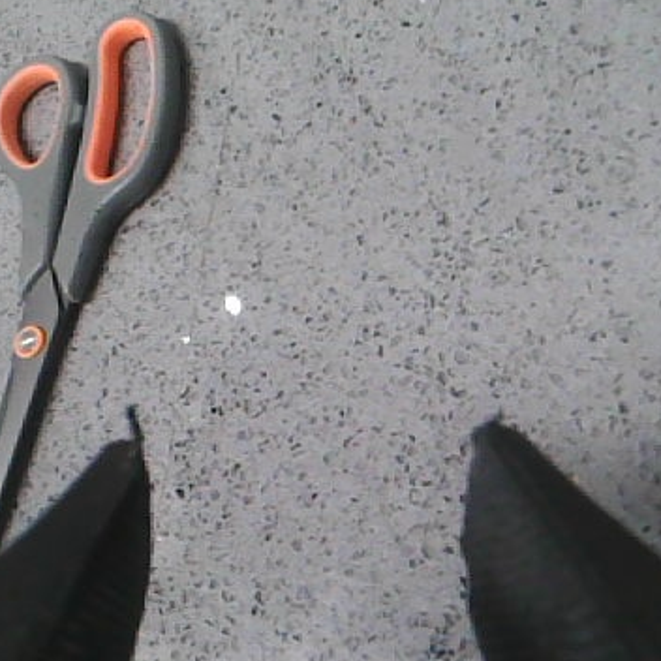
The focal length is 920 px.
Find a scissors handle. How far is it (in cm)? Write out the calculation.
Pixel: (106, 190)
Endpoints: (105, 257), (152, 18)
Size in the image = sqrt((152 - 105)^2 + (257 - 18)^2) = 244 px
Real size: about 8.6 cm
Distance = focal length * real size / size in the image = 920 * 8.6 / 244 = 32.4 cm
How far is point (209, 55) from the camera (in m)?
0.319
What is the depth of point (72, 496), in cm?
9.7
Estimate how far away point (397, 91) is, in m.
0.281
